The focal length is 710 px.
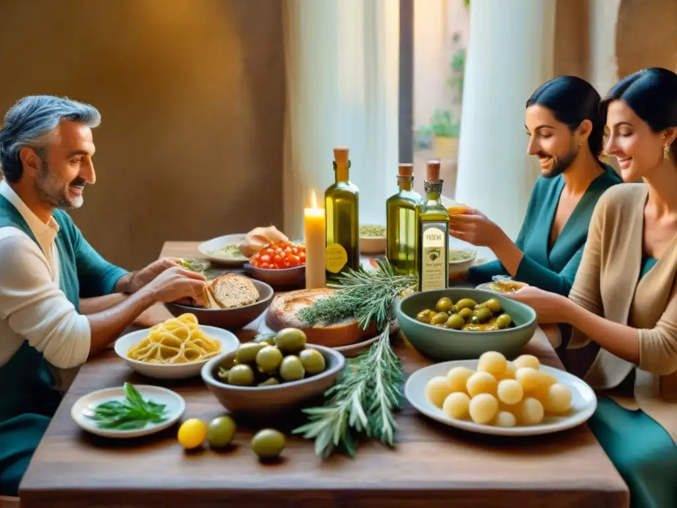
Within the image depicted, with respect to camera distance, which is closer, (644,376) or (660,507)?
(660,507)

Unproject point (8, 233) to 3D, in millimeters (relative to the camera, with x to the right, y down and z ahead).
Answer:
(-689, -42, 1493)

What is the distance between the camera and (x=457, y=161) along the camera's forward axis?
3850 mm

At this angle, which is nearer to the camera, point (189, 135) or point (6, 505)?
point (6, 505)

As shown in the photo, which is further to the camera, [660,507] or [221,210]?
[221,210]

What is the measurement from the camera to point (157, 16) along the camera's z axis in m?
3.43

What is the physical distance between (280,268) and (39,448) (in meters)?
1.00

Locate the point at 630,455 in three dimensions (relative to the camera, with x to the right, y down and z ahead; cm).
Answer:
(59, 41, 145)

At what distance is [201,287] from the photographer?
1.64m

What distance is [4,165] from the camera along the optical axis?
1.69 meters

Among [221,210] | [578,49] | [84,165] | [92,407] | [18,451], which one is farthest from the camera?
[221,210]

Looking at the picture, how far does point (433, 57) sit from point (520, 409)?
9.34 feet

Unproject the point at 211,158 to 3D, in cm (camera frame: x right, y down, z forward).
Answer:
(-64, -48, 361)

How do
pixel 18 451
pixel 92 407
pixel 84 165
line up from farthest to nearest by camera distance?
pixel 84 165
pixel 18 451
pixel 92 407

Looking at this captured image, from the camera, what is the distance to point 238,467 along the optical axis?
3.33ft

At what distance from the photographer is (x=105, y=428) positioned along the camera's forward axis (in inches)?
43.6

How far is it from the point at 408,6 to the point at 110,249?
193 centimetres

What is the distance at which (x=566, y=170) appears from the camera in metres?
2.25

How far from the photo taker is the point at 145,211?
3.64m

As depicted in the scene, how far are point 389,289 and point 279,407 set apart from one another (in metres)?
0.61

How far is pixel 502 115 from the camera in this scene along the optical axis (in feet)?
10.3

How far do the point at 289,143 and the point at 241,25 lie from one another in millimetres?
612

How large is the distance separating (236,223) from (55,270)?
1915 millimetres
